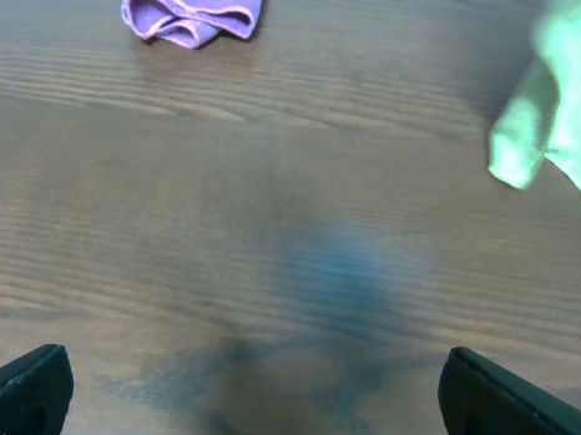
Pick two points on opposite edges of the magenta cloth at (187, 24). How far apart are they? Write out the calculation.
Real size ≈ 11.9 cm
Endpoints: (127, 24), (254, 24)
Size in pixels = 254 - 127 = 127 px
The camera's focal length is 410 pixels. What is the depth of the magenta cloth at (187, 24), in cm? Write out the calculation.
Depth = focal length × real size / size in pixels = 410 × 11.9 / 127 = 38.4 cm
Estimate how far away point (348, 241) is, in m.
0.280
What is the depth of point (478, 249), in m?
0.278
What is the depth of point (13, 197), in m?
0.296
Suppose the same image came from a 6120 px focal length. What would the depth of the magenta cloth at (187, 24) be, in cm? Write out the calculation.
Depth = focal length × real size / size in pixels = 6120 × 11.9 / 127 = 573.4 cm
